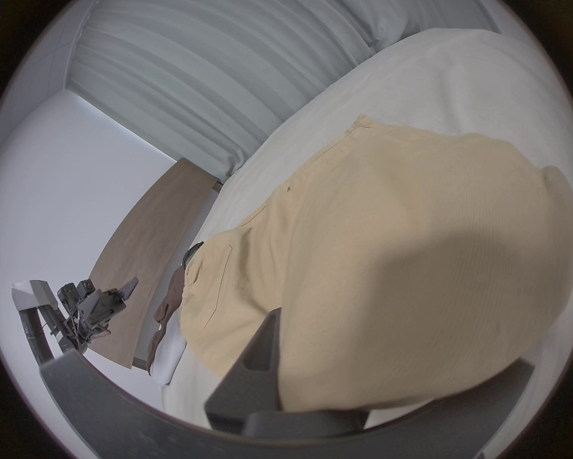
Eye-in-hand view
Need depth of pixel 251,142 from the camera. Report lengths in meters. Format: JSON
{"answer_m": 1.063}

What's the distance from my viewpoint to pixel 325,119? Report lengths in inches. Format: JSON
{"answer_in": 13.3}

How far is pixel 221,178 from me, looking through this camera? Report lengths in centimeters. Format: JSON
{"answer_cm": 125.2}

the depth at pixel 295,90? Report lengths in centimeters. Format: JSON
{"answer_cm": 75.0}

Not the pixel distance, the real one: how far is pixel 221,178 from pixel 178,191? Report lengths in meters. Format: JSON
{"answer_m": 0.380}

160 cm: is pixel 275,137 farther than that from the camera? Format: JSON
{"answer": false}

